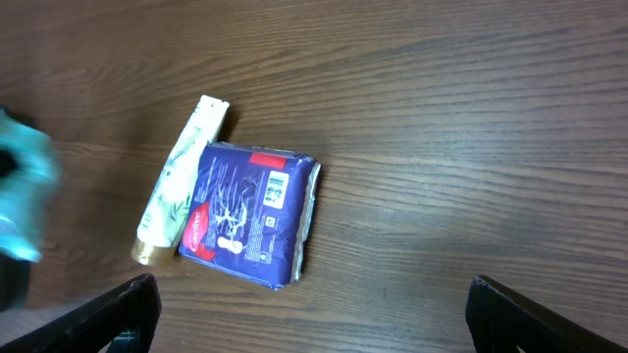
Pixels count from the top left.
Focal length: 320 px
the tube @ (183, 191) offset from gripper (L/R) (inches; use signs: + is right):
-6.0
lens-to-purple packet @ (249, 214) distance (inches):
11.9
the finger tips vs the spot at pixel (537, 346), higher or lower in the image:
higher
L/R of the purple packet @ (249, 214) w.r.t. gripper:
left
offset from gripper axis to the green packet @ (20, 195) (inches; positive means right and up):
(-9.3, -2.0)
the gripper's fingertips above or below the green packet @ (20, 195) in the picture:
below
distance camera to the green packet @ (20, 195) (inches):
10.0
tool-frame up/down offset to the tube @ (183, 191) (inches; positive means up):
-4.0
